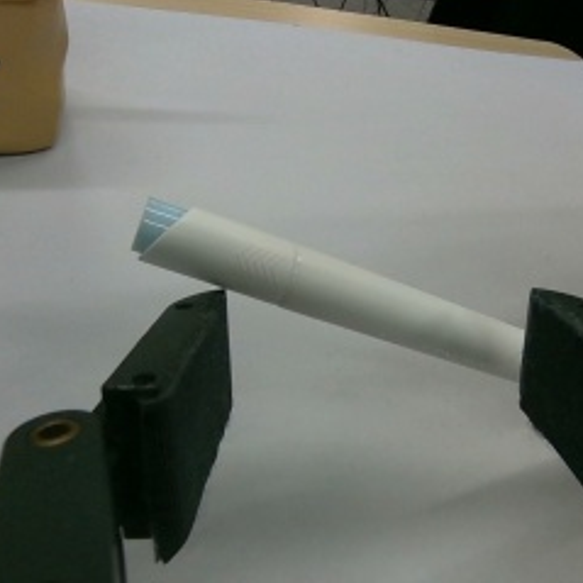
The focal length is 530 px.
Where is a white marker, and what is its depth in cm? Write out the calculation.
Position in the image: (191, 242)
Edge pixels: (323, 318), (341, 262)
Size in pixels = √((341 - 323)² + (318 - 262)²) = 59 px
Physical size ≈ 1.1 cm
Distance from the camera = focal length × physical size / size in pixels = 530 × 1.1 / 59 = 9.9 cm
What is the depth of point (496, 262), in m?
0.248
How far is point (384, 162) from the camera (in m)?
0.280
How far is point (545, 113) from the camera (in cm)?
40.1
